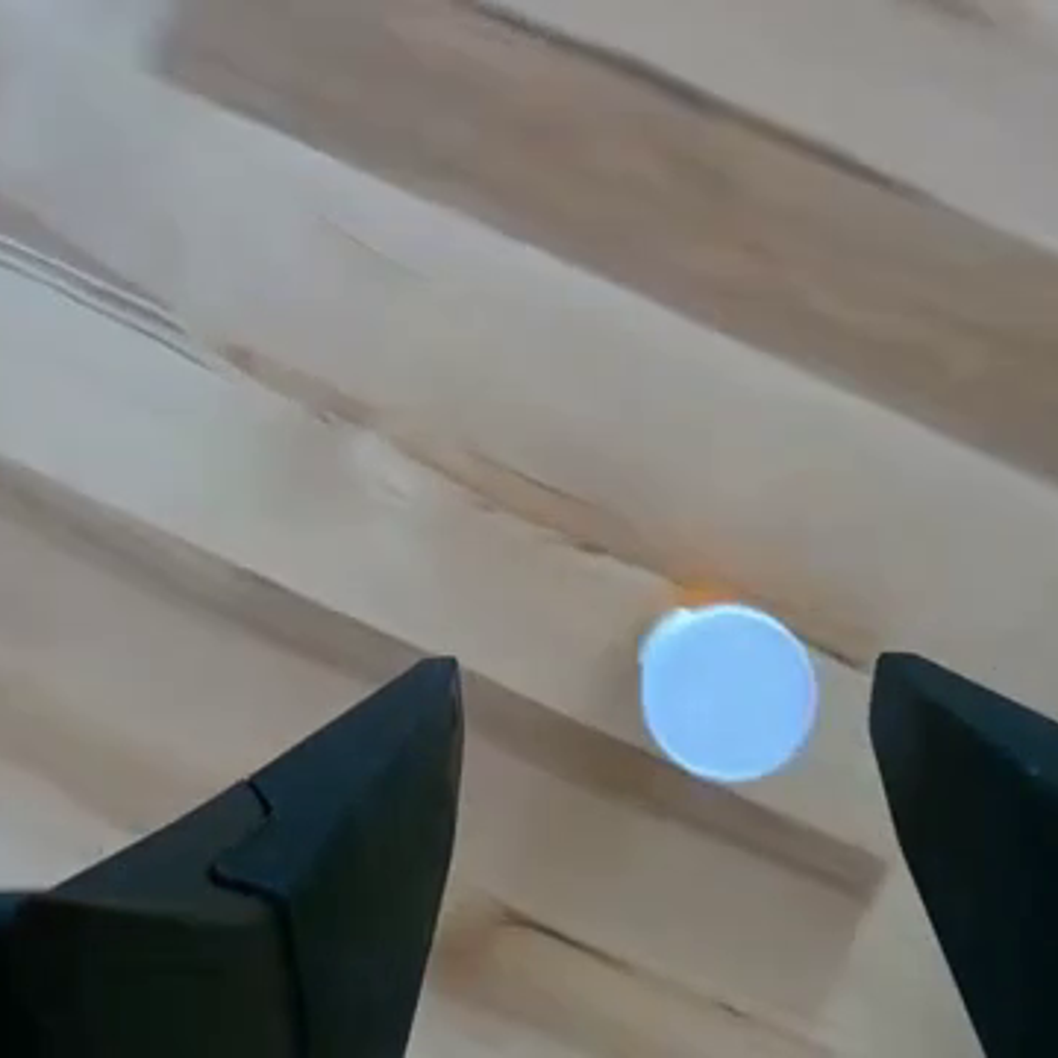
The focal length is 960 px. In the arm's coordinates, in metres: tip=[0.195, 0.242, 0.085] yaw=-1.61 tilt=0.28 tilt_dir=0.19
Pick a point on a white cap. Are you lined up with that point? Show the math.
White cap: at (727, 674)
Spot straight below the gripper: (677, 632)
Offset right in the image ≈ 0.007 m
Offset up in the image ≈ -0.007 m
Image right, in the arm's axes = (cos(yaw), sin(yaw)) = (cos(-1.61), sin(-1.61)) = (-0.039, -0.999)
Image up, in the arm's axes = (-sin(yaw), cos(yaw)) = (0.999, -0.039)
Move = offset right × image right + offset up × image up = 0.007 × (-0.039, -0.999) + (-0.007) × (0.999, -0.039) = (-0.007, -0.007) m
Goal = tip + move = (0.195, 0.242) + (-0.007, -0.007) = (0.188, 0.235) m
Length of the move = √((-0.007)² + (-0.007)²) = 0.010 m
Lined up (within 0.02 m)? 0.010 < 0.02, so yes
